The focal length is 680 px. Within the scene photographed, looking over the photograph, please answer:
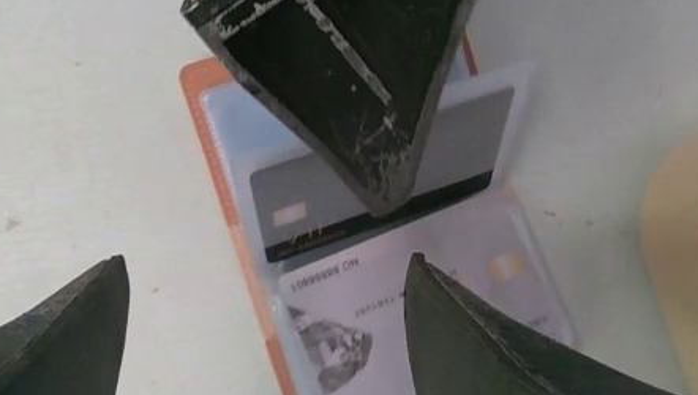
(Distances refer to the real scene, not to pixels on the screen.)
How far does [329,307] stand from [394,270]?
25 mm

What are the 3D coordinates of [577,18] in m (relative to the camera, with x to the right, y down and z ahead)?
(0.087, -0.069, 0.272)

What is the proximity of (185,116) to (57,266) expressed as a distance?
0.069m

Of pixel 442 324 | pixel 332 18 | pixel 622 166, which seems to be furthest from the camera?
pixel 622 166

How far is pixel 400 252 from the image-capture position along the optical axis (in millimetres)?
238

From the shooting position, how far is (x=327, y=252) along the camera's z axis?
0.238m

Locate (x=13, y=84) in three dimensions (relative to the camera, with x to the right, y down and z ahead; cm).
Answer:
(-11.8, -4.0, 22.6)

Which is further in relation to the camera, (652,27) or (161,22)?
(652,27)

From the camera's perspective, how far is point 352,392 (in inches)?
8.90

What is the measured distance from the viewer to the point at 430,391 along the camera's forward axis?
0.127 m

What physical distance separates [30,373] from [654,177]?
24.0 centimetres

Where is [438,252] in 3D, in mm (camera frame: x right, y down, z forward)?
(30, 19, 240)

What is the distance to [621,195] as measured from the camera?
0.274 m

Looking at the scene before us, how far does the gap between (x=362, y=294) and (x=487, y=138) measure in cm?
6.6

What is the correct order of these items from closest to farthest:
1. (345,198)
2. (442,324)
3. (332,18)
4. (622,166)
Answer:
(442,324) → (332,18) → (345,198) → (622,166)

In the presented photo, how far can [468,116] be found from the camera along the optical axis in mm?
214

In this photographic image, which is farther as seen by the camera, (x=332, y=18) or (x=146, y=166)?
(x=146, y=166)

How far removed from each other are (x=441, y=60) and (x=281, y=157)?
2.40 inches

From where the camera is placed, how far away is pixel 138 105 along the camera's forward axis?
0.773ft

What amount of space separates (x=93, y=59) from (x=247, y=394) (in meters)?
0.131

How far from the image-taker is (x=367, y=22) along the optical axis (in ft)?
0.537

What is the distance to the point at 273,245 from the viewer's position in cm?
23.0
